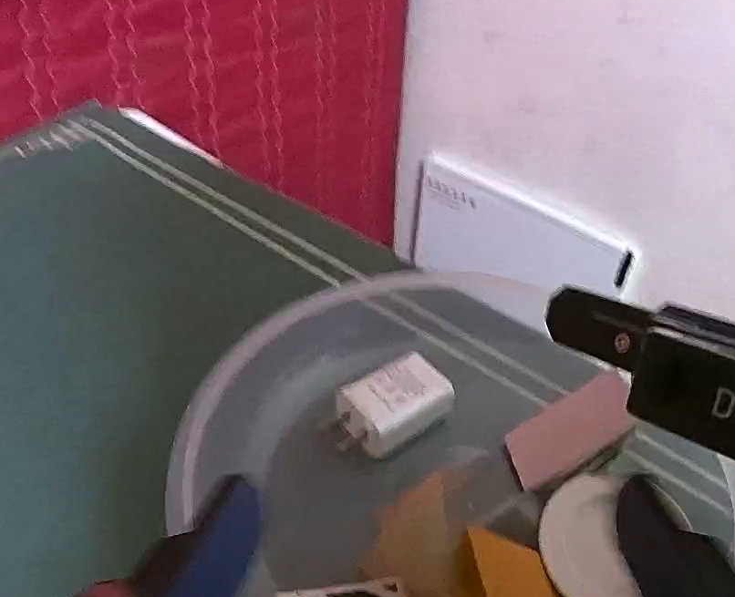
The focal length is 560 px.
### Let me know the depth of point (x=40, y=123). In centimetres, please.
52.1

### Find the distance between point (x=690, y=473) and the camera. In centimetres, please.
21.1

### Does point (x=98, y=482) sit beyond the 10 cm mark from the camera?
Yes.

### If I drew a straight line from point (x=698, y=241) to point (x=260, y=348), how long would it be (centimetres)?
66.8

